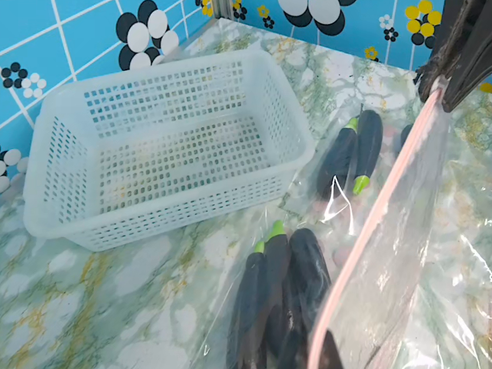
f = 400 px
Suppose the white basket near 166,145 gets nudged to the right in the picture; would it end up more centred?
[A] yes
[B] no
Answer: [A]
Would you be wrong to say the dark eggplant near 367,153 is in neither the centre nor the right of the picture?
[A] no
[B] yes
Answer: [B]
